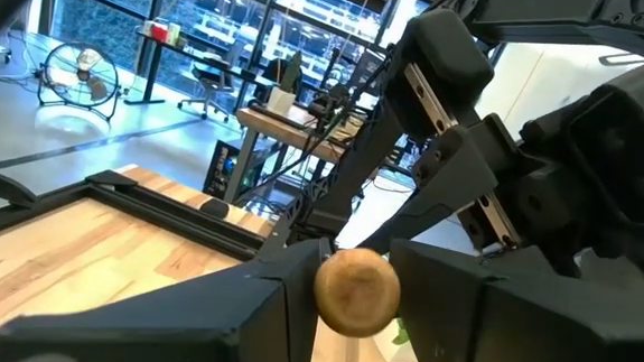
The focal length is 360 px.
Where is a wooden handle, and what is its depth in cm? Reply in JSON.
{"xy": [357, 289], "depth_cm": 8.2}
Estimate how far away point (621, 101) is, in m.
0.13
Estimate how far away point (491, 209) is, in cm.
16.6
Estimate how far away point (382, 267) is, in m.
0.08
